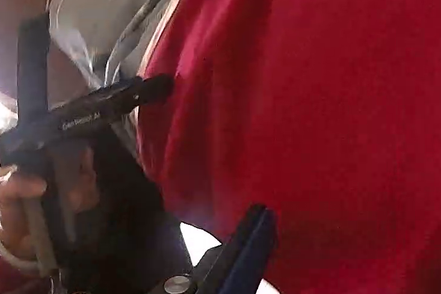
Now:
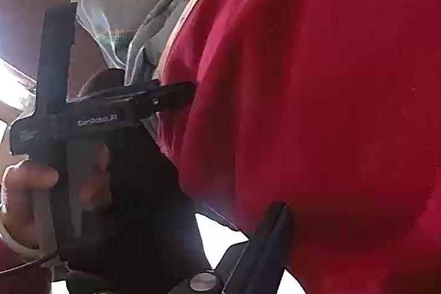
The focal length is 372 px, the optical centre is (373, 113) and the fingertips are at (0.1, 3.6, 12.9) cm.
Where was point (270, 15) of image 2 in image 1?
[238, 33]
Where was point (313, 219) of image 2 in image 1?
[294, 221]
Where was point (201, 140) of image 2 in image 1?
[179, 151]
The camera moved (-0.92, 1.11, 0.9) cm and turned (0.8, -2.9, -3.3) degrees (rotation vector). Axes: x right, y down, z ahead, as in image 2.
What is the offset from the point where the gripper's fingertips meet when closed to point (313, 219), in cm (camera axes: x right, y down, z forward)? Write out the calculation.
In image 1: (294, 221)
Lens distortion: too large to triangulate
Estimated depth ≈ 14.6 cm
Right of the camera ≈ -2.5 cm
Down from the camera ≈ 4.3 cm
From the fingertips = (right, down, depth) − fingertips = (-2.5, 4.3, 14.6) − (0.1, 3.6, 12.9) = (-2.6, 0.7, 1.7) cm
If I closed now, would that point be between the fingertips? maybe
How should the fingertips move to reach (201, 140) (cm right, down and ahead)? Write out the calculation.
In image 1: (179, 151)
Lens distortion: too large to triangulate
Estimated depth ≈ 20.7 cm
Right of the camera ≈ -10.4 cm
Down from the camera ≈ 1.7 cm
From the fingertips = (right, down, depth) − fingertips = (-10.4, 1.7, 20.7) − (0.1, 3.6, 12.9) = (-10.5, -1.9, 7.8) cm
If I closed now, would that point be between the fingertips? no
